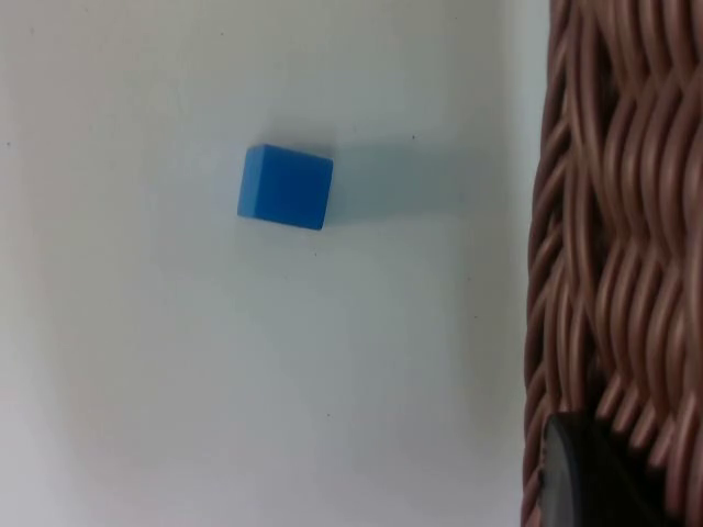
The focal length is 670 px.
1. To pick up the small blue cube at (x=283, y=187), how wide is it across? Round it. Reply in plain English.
Best guess: 0.04 m.
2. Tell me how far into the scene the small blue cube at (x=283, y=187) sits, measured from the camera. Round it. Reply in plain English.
0.26 m.
